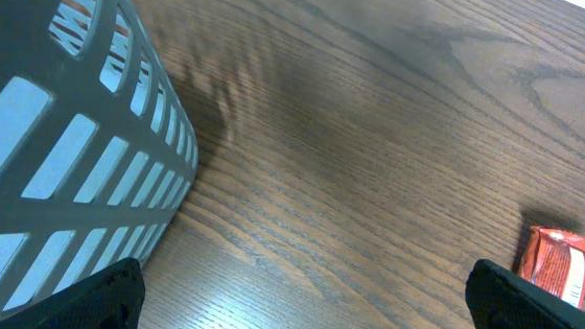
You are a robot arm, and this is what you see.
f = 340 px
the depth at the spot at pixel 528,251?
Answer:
About 26.0 cm
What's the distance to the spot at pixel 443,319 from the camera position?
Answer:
About 26.4 cm
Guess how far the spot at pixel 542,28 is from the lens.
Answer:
About 31.5 cm
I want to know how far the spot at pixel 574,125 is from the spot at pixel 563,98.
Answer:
About 2.7 cm
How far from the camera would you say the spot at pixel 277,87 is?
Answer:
About 30.3 cm
